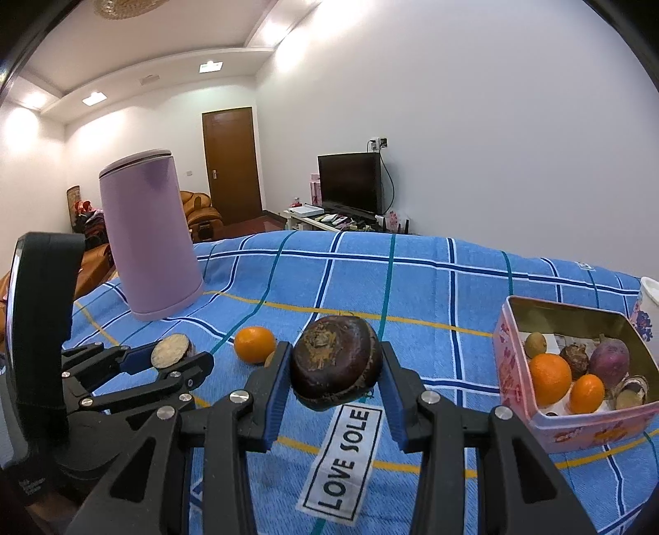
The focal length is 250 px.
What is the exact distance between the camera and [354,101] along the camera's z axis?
1.675 meters

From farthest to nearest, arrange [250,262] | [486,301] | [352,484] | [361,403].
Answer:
1. [250,262]
2. [486,301]
3. [361,403]
4. [352,484]

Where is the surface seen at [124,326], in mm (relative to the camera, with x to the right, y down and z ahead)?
(-310, 63, 279)

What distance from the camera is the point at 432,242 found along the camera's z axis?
314 mm

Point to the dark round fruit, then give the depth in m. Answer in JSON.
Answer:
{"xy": [336, 362], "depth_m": 0.098}

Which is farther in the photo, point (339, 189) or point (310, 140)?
point (310, 140)

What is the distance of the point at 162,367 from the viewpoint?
13.9cm

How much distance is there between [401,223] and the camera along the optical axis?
5.092 feet

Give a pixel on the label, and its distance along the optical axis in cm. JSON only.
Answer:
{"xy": [344, 457], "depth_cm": 14.0}

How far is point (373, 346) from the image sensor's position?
0.331 ft

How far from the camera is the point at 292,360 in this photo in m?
0.107

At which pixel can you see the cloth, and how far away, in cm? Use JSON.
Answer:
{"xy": [433, 288], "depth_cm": 28.2}

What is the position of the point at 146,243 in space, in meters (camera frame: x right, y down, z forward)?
(-0.244, -0.053, 0.265)

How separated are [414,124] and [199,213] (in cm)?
293.2

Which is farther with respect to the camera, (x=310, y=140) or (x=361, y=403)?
(x=310, y=140)

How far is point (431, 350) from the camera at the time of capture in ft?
0.741

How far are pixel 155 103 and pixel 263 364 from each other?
190.55 inches

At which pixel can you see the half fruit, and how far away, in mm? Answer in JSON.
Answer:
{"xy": [170, 350], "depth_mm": 154}

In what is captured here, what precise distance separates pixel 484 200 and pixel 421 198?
0.457 m

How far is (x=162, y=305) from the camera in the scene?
0.979 feet

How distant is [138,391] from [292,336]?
179 millimetres

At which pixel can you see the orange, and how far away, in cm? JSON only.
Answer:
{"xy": [254, 344], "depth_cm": 21.8}
